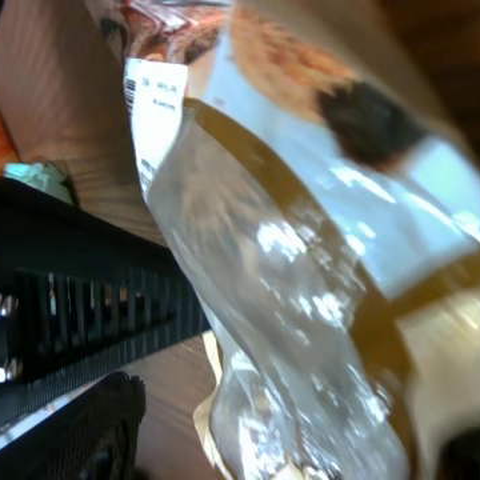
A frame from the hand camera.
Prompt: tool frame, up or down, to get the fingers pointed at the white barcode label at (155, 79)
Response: Up.

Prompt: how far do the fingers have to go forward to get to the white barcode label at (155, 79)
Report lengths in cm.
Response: 2.6 cm.

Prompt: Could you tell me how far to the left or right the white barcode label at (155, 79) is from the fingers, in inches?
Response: Left: 1.2 in.

